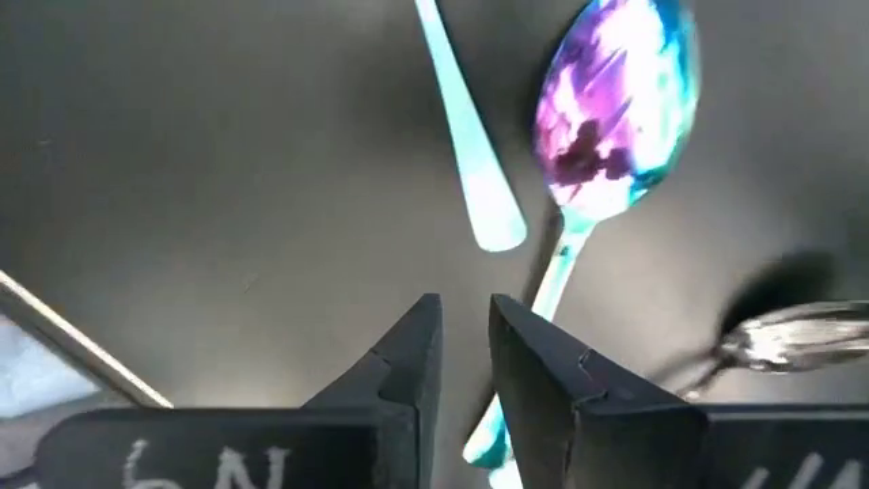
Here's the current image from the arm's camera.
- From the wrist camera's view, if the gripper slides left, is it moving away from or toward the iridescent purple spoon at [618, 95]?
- away from
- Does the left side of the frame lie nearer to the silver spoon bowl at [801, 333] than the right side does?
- no
